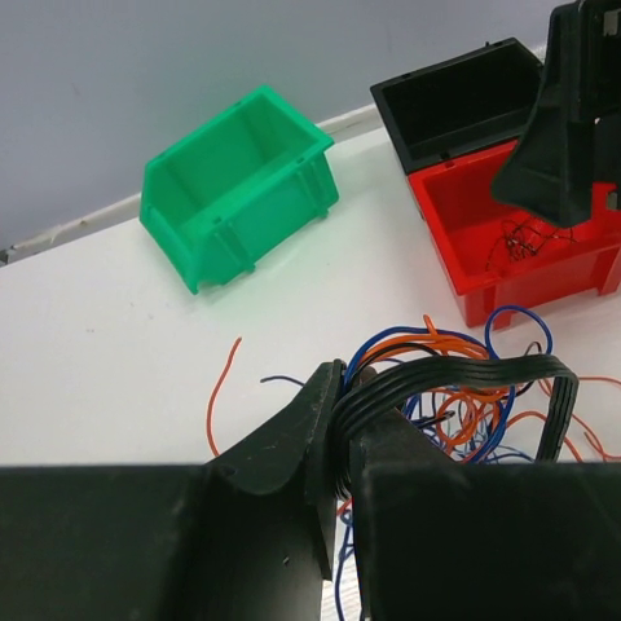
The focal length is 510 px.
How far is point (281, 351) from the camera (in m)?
0.441
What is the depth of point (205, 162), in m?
0.502
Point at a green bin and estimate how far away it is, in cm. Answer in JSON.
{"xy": [225, 219], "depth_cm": 42.1}
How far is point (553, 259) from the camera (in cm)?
34.2
